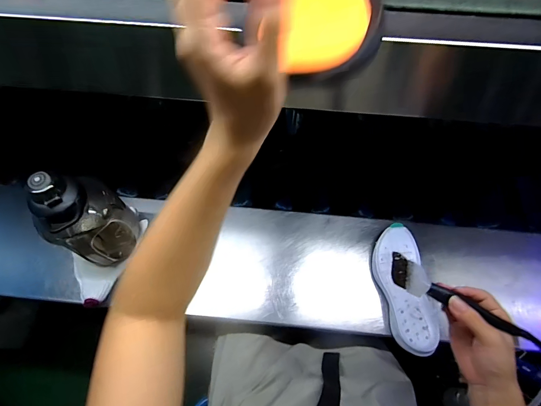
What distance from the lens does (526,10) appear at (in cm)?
30.4

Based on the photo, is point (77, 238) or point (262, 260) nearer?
point (77, 238)

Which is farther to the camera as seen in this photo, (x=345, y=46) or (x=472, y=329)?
(x=472, y=329)

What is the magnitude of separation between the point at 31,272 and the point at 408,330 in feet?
2.436

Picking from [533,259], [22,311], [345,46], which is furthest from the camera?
[22,311]

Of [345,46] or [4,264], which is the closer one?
[345,46]

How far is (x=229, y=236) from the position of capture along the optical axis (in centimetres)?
64.5

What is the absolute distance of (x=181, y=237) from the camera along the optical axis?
0.241m

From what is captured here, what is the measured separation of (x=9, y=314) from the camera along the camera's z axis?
98.8 centimetres

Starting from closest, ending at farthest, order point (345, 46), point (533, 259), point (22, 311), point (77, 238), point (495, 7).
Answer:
point (345, 46) → point (495, 7) → point (77, 238) → point (533, 259) → point (22, 311)

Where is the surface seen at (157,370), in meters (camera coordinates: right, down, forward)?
(-0.090, 0.134, 0.240)

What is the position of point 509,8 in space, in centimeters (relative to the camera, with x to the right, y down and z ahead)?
(23.5, -18.9, 30.6)

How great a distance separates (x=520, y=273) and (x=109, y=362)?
71.2 cm

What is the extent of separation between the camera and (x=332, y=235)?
2.090 ft

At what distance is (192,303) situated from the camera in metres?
0.569

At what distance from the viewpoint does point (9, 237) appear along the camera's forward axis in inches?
26.41

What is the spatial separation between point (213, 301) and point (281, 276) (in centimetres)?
14.2

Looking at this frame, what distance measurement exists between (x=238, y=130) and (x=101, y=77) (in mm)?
476

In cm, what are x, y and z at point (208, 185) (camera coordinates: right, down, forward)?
(-4.5, -1.2, 22.8)

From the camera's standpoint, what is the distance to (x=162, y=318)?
262mm

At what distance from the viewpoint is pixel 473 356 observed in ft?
1.069

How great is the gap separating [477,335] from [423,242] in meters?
0.369

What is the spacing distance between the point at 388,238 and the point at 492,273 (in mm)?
216
